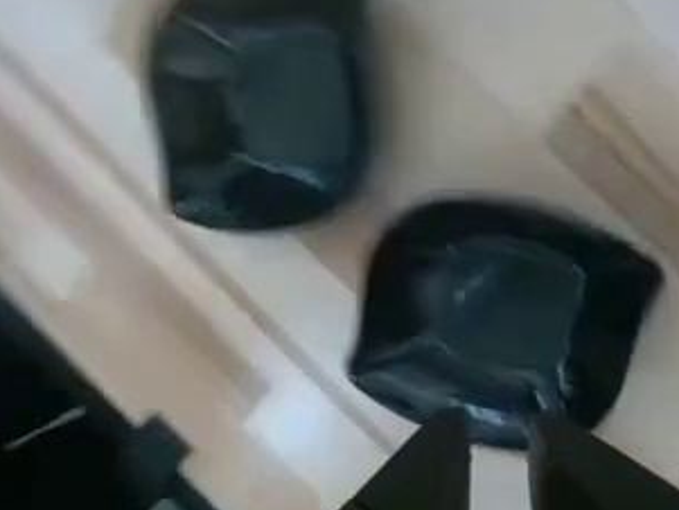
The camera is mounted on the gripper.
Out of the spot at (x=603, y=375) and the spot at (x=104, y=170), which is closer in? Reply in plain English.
The nearer one is the spot at (x=603, y=375).
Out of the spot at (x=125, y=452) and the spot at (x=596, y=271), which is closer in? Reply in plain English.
The nearer one is the spot at (x=596, y=271).
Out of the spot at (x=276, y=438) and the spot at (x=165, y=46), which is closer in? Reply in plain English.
The nearer one is the spot at (x=165, y=46).
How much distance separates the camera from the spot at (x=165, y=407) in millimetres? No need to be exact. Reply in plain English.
It's about 360mm away.
